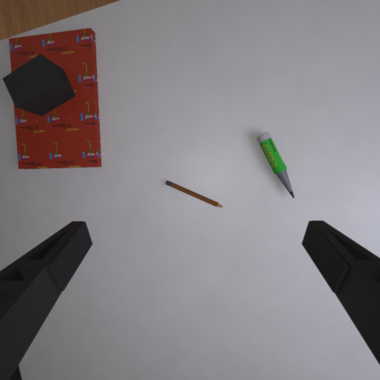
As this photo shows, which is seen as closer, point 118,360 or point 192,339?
point 192,339

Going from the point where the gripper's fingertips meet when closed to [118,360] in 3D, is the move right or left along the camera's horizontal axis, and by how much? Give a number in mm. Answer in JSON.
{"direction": "left", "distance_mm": 135}

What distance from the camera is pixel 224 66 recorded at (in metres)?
0.319

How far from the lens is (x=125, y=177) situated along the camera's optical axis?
0.354 meters

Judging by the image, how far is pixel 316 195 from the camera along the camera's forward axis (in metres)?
0.313

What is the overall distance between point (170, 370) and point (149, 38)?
1.874 ft

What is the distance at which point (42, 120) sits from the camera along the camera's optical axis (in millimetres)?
355

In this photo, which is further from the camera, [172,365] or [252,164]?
[172,365]

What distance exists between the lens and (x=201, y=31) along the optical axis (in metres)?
0.320

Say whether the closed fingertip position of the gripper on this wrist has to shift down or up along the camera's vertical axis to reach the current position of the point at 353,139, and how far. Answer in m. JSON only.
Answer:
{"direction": "up", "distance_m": 0.092}

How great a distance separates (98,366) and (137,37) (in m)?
0.591

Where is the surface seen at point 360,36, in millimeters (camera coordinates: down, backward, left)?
(-219, -291, -243)

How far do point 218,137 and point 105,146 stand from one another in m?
0.194

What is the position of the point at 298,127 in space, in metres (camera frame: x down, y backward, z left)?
(-0.095, -0.310, -0.164)

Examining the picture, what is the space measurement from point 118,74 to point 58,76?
9.0 centimetres

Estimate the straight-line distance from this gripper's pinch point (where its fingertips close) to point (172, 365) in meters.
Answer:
0.409

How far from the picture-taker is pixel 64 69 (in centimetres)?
34.3

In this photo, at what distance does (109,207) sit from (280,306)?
0.330 m

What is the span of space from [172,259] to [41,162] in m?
0.287

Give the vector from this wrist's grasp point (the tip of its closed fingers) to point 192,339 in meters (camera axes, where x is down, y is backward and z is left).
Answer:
(0.243, -0.272, -0.002)

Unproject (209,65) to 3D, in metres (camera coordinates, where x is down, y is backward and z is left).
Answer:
(-0.196, -0.322, -0.030)

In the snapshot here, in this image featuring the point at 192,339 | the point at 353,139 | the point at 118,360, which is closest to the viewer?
the point at 353,139

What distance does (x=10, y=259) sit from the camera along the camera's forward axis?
39.8cm

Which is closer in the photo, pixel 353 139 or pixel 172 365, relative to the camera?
pixel 353 139

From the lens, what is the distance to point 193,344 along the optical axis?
35.7 centimetres

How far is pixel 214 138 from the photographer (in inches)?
12.94

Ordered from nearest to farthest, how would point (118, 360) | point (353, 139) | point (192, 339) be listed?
point (353, 139) → point (192, 339) → point (118, 360)
